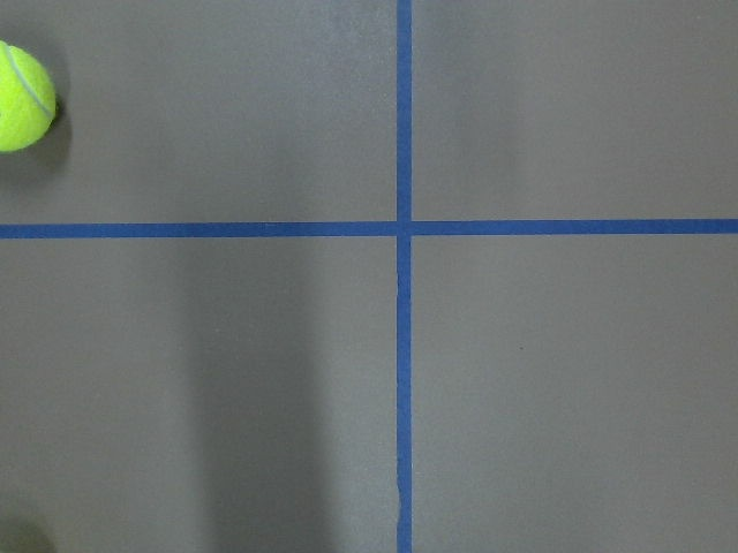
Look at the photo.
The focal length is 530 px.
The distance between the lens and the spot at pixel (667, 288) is 36.7 cm.
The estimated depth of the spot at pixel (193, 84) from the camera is 36.9 cm.
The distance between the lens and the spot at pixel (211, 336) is 37.4 cm.
